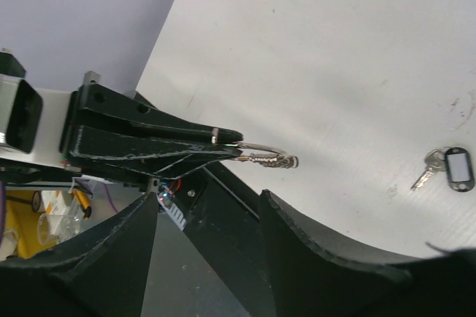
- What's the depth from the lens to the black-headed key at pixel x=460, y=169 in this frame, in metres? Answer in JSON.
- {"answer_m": 0.304}
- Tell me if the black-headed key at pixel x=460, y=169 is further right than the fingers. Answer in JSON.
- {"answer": true}
